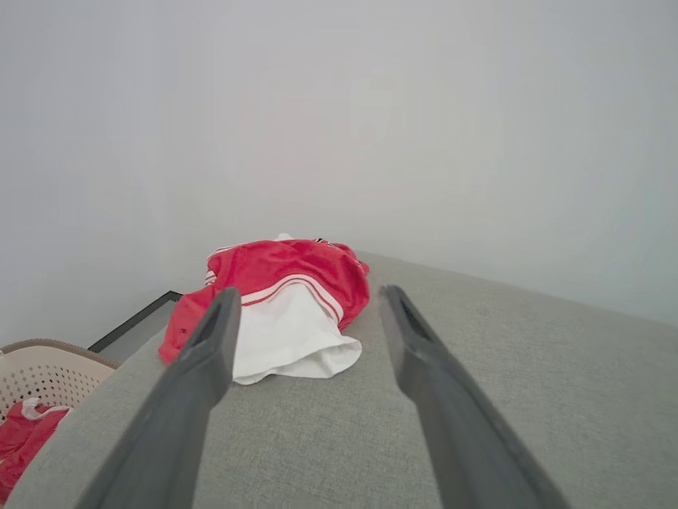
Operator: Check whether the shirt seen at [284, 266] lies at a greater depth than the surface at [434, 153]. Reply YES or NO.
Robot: NO.
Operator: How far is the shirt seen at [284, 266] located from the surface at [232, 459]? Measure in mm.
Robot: 170
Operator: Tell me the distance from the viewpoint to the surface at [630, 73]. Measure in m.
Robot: 0.520
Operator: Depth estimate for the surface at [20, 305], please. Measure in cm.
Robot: 56.6
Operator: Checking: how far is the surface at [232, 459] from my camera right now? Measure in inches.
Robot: 9.2
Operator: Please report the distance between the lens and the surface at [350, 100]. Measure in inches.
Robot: 24.0
